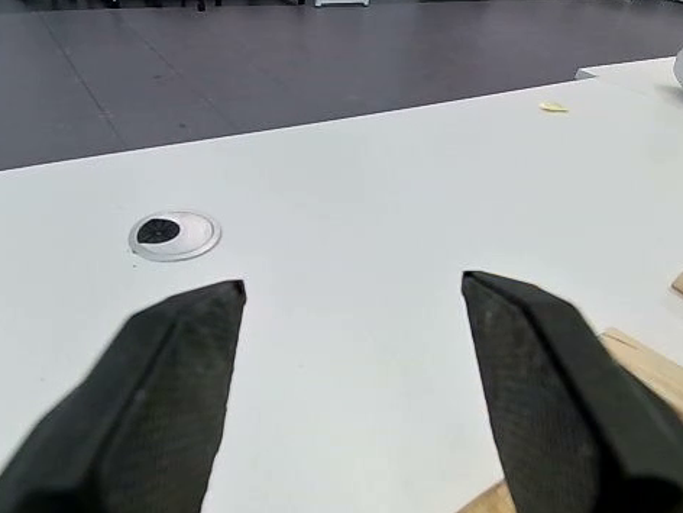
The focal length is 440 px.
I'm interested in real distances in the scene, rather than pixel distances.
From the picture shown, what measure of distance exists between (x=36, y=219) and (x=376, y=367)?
0.273 m

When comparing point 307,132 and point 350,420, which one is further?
point 307,132

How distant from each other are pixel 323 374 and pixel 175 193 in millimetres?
217

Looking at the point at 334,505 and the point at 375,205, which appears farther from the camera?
the point at 375,205

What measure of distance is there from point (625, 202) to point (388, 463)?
396mm

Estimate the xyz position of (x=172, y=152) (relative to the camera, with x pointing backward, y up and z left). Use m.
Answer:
(-0.423, 0.100, 0.163)

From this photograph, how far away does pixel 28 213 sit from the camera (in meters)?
0.327

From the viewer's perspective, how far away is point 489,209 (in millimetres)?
420

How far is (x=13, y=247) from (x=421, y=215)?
12.47 inches

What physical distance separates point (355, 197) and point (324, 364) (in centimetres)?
19.3

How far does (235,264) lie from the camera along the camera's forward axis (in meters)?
0.315

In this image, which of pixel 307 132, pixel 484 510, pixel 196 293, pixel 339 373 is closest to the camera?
pixel 196 293

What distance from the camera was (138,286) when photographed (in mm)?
286

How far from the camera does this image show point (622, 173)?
1.677 feet

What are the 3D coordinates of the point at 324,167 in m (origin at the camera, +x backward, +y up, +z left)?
(-0.442, 0.089, 0.017)

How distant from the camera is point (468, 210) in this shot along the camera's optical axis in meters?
0.413

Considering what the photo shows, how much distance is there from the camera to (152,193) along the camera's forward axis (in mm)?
368

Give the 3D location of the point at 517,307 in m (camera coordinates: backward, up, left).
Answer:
(-0.073, -0.009, -0.029)

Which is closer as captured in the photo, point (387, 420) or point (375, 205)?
point (387, 420)

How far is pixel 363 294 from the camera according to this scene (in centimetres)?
30.7

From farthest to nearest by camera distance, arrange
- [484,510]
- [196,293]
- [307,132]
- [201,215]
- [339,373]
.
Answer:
1. [307,132]
2. [201,215]
3. [339,373]
4. [484,510]
5. [196,293]

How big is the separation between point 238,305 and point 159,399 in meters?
0.036

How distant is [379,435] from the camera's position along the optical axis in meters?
0.224
